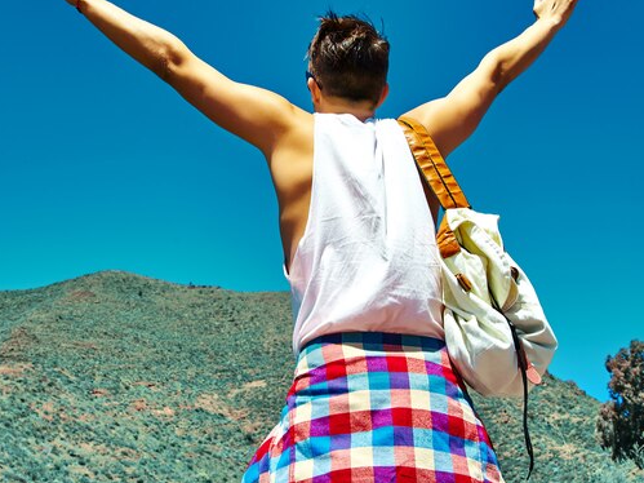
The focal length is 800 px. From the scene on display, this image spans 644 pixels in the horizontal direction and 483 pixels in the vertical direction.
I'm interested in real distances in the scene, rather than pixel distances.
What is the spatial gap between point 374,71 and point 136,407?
12514mm

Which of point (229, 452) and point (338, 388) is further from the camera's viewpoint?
point (229, 452)

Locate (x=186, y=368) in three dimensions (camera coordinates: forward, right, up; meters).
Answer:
(17.23, -2.90, -2.72)

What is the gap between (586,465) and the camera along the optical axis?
11487mm

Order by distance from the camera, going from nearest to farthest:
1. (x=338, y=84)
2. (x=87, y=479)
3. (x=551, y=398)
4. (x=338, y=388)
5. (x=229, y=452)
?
1. (x=338, y=388)
2. (x=338, y=84)
3. (x=87, y=479)
4. (x=229, y=452)
5. (x=551, y=398)

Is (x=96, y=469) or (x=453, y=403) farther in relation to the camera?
(x=96, y=469)

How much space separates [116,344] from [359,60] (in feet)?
54.4

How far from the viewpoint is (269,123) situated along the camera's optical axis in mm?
2117

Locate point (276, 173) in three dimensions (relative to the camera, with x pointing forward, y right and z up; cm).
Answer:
(213, -12, 18)

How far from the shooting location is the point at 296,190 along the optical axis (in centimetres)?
208

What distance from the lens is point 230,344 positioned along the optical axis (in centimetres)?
1969

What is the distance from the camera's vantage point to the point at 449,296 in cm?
197

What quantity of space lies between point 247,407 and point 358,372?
536 inches

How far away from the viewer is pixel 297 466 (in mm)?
1765

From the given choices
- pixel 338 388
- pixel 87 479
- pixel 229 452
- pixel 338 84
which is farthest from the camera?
pixel 229 452

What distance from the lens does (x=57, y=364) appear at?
49.6ft

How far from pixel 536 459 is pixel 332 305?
11208mm

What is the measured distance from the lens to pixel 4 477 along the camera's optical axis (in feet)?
28.2

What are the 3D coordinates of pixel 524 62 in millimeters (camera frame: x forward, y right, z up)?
(2543, 656, 579)

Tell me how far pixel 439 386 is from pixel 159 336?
18.4 metres

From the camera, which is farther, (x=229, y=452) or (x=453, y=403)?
(x=229, y=452)

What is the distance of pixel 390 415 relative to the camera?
178 centimetres

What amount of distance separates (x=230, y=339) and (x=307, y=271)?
18.5 meters
